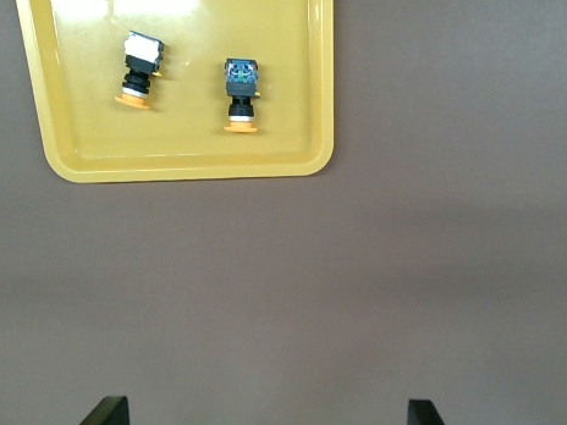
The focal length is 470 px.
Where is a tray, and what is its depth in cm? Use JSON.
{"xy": [219, 0], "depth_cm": 52.7}
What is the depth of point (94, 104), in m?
0.554
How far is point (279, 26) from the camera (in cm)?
53.9
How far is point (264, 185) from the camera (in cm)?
59.4
